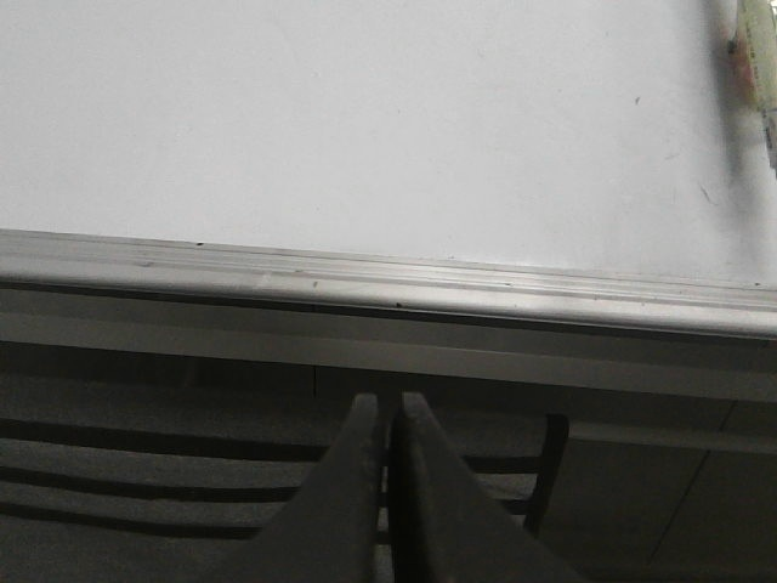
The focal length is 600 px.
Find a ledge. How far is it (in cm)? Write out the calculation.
Location: (390, 286)
Endpoints: (386, 306), (390, 257)
Span in pixels = √((390 − 386)² + (306 − 257)²) = 49 px
Real span ≈ 2.0 cm
Distance = focal length × real span ÷ span in pixels = 600 × 2.0 ÷ 49 = 24.5 cm
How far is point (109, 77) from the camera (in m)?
0.242
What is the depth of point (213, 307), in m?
0.243
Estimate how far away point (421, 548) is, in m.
0.071
